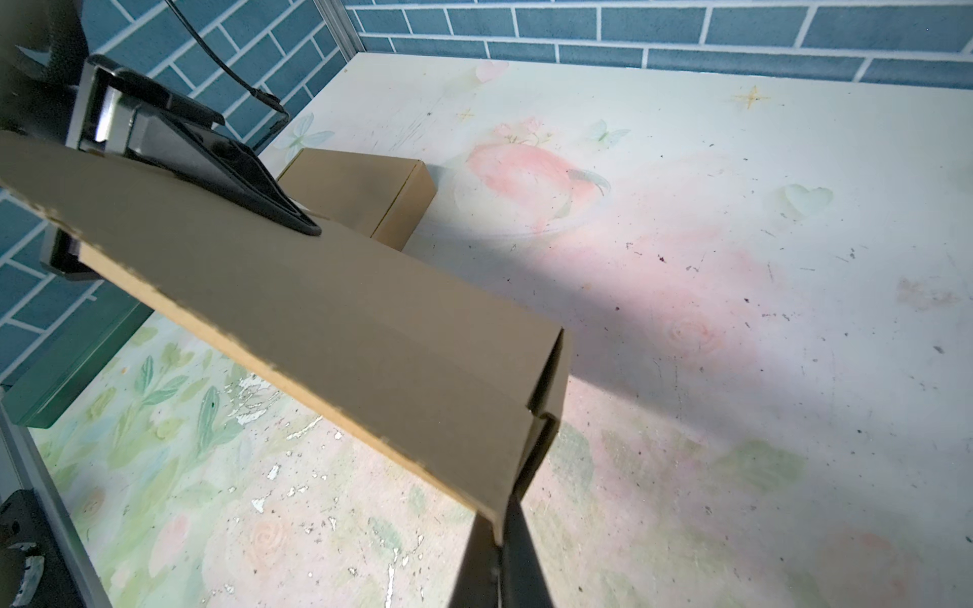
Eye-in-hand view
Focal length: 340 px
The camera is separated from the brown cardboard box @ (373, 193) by 37.7 cm.
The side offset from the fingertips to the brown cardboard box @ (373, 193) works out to 13.0 cm left.
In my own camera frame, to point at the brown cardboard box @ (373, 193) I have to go up.
